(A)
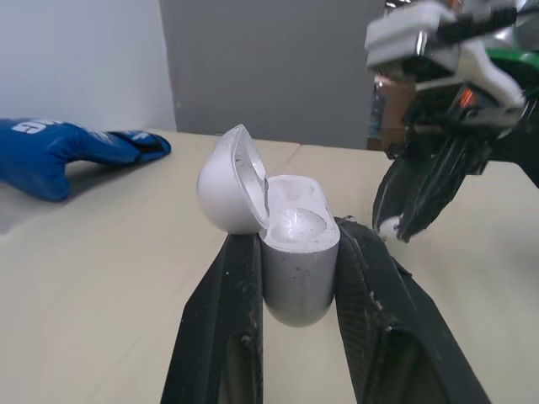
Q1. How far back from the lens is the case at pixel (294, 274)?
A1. 78 mm.

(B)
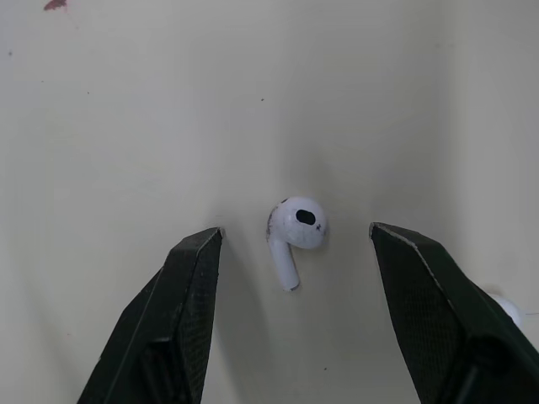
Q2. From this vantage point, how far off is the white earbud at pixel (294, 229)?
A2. 95 mm.

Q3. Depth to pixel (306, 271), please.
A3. 102 mm.

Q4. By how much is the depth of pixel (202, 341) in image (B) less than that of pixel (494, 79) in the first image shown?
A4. 100 mm.

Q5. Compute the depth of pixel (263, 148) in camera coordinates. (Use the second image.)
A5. 96 mm.

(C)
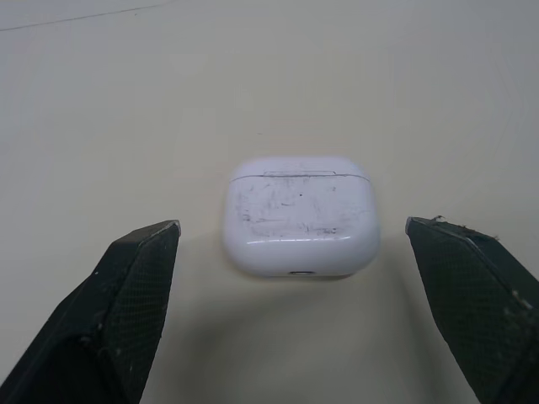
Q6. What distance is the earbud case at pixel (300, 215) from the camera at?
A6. 99 mm.

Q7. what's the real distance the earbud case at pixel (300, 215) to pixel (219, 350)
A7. 46 mm.

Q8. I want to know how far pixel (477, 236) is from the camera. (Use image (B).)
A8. 104 mm.

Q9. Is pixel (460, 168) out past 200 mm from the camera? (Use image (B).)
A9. No.

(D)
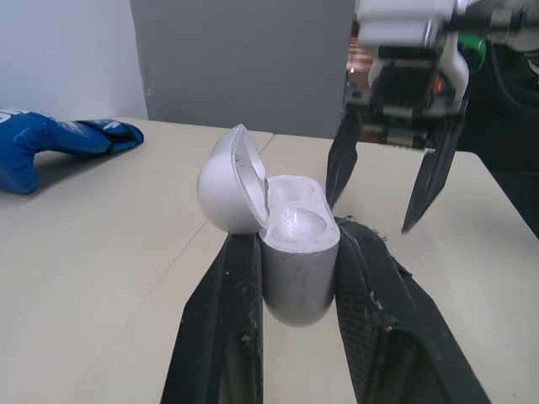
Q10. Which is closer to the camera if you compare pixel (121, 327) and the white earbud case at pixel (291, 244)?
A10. The white earbud case at pixel (291, 244).

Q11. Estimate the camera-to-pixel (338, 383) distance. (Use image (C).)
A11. 91 mm.

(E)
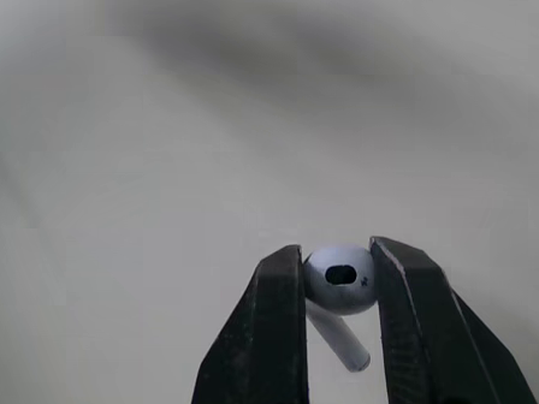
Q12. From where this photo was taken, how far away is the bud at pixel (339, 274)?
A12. 95 mm.

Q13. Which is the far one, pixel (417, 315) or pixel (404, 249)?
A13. Pixel (404, 249).

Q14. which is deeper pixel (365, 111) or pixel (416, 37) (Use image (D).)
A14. Pixel (365, 111).

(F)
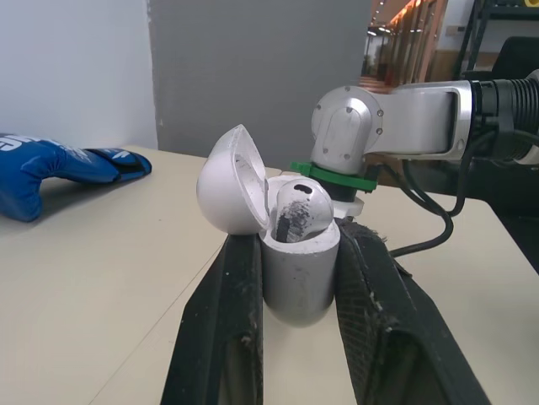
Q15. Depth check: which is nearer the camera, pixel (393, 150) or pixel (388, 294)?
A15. Pixel (388, 294).

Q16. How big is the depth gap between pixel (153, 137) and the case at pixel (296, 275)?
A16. 784 mm.

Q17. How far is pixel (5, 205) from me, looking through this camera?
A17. 416 mm.

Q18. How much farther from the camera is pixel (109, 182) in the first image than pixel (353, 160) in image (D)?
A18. 308 mm.

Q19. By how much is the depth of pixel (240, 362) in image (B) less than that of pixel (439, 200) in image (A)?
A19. 67 mm.

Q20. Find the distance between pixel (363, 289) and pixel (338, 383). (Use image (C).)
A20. 29 mm.

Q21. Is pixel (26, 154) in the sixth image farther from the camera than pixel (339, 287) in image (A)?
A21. Yes.

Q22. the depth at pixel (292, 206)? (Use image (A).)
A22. 91 mm.

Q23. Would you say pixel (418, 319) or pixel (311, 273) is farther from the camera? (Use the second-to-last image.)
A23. Pixel (311, 273).

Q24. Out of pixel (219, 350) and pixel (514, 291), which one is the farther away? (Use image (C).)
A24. Pixel (219, 350).

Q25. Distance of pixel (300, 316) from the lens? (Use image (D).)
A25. 85 mm.

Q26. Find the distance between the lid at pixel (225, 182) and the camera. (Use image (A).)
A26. 77 mm.

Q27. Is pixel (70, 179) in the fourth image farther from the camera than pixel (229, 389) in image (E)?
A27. Yes.

